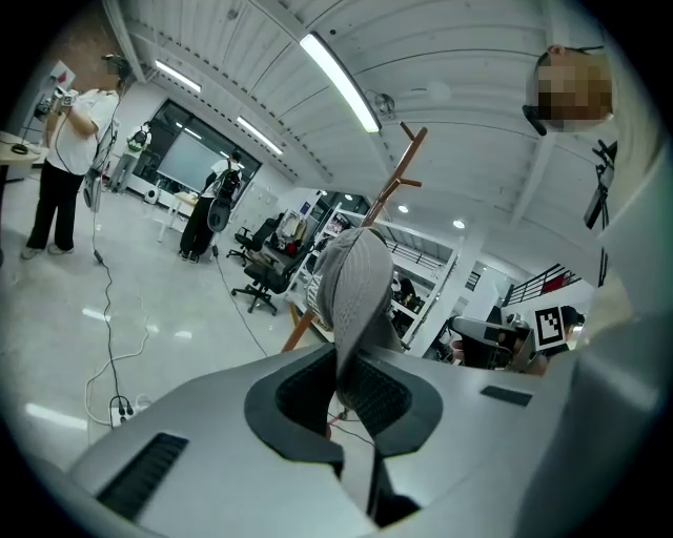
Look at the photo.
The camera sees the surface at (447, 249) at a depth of 1.612 m.
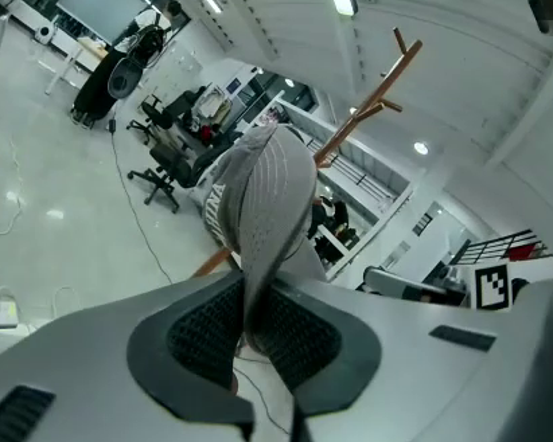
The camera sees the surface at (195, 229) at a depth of 2.212 m.
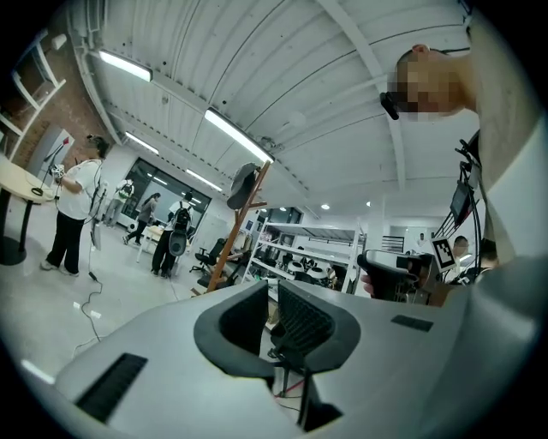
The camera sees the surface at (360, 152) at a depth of 1.529 m.
